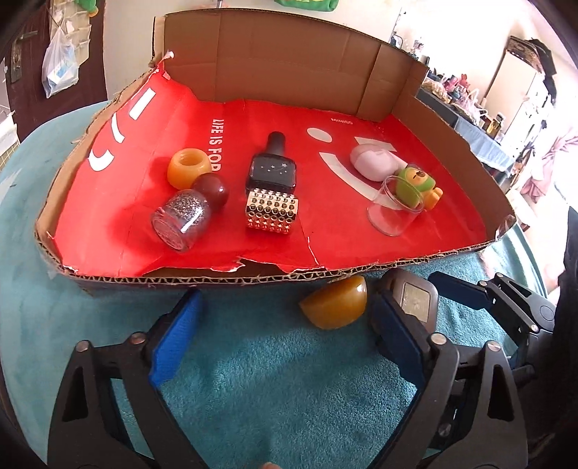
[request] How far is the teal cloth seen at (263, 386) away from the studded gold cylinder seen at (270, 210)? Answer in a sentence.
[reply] In the real scene, the teal cloth seen at (263, 386) and the studded gold cylinder seen at (270, 210) are separated by 9.8 cm, point to point.
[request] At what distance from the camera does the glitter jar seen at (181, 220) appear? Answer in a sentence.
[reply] Judging by eye, the glitter jar seen at (181, 220) is 11.2 cm from the camera.
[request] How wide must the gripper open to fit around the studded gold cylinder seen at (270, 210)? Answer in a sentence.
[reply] In reality, the studded gold cylinder seen at (270, 210) is 3.0 cm wide.
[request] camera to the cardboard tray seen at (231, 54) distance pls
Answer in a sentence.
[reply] The z-distance from the camera to the cardboard tray seen at (231, 54) is 20.5 cm.
